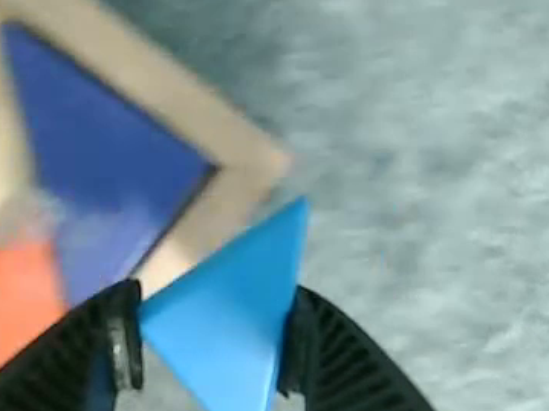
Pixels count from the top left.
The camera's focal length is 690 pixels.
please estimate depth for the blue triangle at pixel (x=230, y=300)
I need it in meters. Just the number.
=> 0.113
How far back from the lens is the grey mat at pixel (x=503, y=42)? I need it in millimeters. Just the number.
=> 147
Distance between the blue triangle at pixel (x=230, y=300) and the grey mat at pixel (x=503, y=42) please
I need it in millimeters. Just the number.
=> 81
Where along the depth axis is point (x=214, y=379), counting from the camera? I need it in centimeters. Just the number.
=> 11.4
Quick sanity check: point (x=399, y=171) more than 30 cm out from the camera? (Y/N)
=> N
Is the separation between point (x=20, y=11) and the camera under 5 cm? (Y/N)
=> N
